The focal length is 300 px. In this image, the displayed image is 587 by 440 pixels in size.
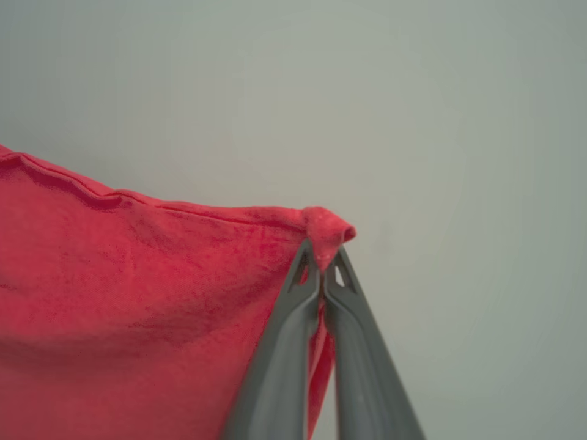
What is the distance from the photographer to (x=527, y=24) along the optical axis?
270 mm

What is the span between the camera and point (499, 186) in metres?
0.277

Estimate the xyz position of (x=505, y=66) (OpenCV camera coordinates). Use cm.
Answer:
(20.8, -15.1, 27.7)

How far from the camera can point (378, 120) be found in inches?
11.72

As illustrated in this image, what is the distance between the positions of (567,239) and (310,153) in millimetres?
264

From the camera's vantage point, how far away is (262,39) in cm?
30.7

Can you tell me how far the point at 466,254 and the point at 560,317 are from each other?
0.106 m

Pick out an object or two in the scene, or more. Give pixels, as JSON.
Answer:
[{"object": "garment", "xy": [103, 293]}]

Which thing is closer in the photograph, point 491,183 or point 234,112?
point 491,183

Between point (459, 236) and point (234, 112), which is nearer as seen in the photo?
point (459, 236)

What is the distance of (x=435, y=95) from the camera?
0.288 metres

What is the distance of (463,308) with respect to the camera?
29.5 cm

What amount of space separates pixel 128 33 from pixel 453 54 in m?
0.341

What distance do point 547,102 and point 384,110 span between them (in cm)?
15.8

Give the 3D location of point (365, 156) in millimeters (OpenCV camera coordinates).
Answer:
(74, -65, 303)

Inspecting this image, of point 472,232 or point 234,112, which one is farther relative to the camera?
point 234,112

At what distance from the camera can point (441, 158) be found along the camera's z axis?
0.289m

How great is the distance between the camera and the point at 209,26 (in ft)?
1.032
